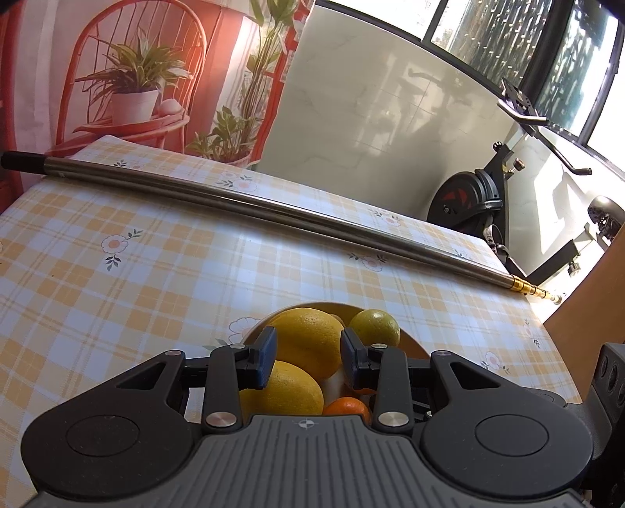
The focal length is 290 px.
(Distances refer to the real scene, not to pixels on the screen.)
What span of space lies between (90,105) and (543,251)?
1.647 meters

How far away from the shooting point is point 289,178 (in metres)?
1.462

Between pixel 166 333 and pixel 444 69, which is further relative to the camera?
pixel 444 69

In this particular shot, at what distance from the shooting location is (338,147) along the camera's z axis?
1.376m

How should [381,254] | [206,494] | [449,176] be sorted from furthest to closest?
[449,176] → [381,254] → [206,494]

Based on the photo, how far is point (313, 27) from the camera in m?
0.977

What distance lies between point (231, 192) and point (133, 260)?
0.508 ft

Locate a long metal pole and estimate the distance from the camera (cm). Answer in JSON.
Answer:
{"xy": [273, 206], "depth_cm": 36.7}

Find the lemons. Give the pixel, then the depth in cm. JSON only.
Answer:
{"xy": [308, 340], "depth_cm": 19.5}

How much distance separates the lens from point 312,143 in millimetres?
1352

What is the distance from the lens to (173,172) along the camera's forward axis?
0.401 meters

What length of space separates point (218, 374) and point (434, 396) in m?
0.069

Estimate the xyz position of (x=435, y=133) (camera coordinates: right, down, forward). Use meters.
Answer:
(0.680, -0.693, 1.330)

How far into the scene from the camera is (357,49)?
1057mm

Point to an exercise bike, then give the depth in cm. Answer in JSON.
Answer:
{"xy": [468, 199], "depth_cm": 117.3}

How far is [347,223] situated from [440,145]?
1.328 metres

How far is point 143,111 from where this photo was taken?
56.5 cm

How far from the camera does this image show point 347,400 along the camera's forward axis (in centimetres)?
18.8

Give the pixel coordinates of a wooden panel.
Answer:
(586, 293)

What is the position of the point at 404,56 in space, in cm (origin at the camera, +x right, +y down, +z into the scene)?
(46.2, -99.0, 107.2)

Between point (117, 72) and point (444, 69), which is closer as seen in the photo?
point (117, 72)
